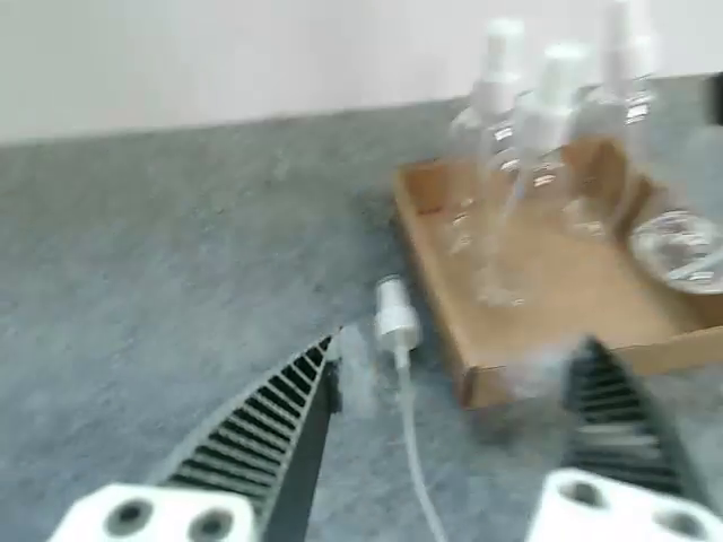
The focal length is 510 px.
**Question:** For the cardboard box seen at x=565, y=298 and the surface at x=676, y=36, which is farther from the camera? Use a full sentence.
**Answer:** From the camera's viewpoint, the farther of the cardboard box seen at x=565, y=298 and the surface at x=676, y=36 is the surface at x=676, y=36.

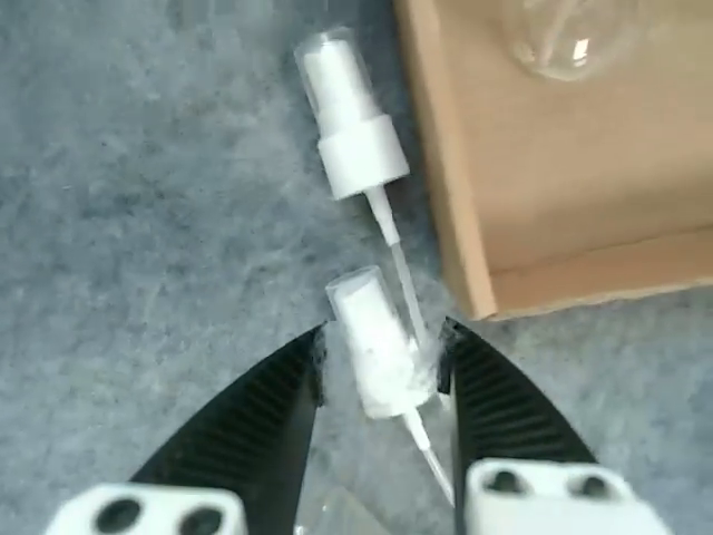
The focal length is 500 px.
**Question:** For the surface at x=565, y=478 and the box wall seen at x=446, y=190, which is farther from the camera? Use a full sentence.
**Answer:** From the camera's viewpoint, the farther of the surface at x=565, y=478 and the box wall seen at x=446, y=190 is the box wall seen at x=446, y=190.

